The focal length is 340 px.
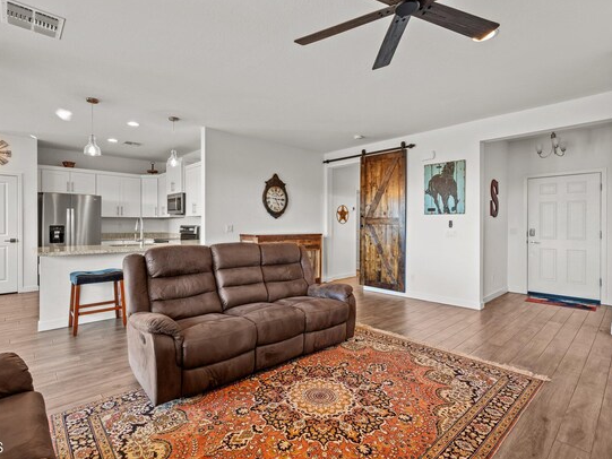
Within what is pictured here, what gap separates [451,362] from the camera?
120 inches

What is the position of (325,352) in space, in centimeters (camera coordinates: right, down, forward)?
(17, 115, 320)

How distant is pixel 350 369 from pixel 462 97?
321 centimetres

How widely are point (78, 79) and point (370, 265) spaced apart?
4.94 m

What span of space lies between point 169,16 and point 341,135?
3.59 meters

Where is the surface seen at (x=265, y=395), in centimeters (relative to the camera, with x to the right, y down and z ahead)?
(-29, 117, 239)

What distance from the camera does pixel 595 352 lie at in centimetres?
335

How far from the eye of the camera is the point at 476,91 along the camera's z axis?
12.4 feet

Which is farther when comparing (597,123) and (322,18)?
(597,123)

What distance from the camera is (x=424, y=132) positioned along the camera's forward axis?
5.45 meters

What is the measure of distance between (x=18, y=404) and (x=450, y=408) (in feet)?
7.83

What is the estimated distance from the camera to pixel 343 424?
6.82 feet

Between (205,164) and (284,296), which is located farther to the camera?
(205,164)

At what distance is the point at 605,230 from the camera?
5182 millimetres

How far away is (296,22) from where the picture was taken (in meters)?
2.41

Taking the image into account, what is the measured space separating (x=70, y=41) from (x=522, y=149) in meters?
6.41

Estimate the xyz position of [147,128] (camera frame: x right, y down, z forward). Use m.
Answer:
(-2.43, -1.55, 5.03)

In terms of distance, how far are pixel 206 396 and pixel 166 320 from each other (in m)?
0.61

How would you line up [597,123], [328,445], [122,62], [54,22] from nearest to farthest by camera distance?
[328,445] → [54,22] → [122,62] → [597,123]

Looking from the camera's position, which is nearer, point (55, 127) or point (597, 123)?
point (597, 123)

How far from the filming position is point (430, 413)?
224 centimetres

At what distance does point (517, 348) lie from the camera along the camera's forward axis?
11.2 ft

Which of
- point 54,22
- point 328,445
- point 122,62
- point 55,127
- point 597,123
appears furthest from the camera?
point 55,127
